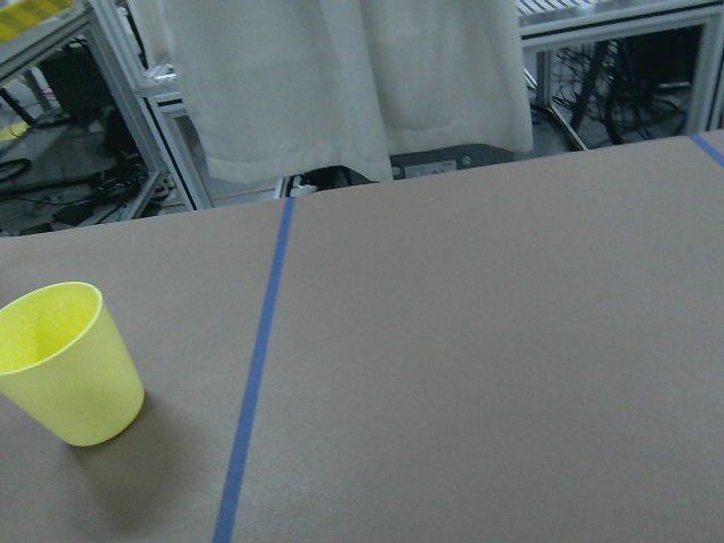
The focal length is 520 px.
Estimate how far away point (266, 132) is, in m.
1.09
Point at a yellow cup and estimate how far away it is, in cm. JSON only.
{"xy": [69, 373], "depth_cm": 28.7}
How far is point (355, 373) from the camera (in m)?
0.35
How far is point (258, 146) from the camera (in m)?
1.11
